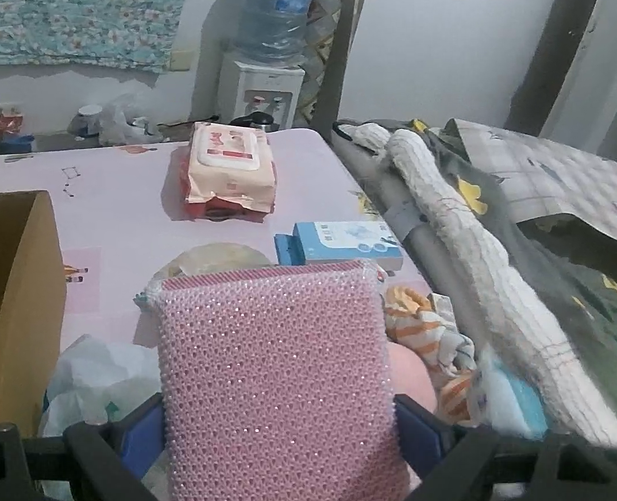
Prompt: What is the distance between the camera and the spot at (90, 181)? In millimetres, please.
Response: Approx. 512 mm.

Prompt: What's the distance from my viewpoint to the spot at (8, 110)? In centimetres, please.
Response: Approx. 133.3 cm.

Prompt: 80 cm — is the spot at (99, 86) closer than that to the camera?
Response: No.

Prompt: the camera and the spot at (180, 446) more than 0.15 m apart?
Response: No.

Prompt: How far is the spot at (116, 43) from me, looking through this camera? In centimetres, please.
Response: Approx. 137.0 cm.

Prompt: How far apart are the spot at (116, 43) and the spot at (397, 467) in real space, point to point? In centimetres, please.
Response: Approx. 168.6 cm.

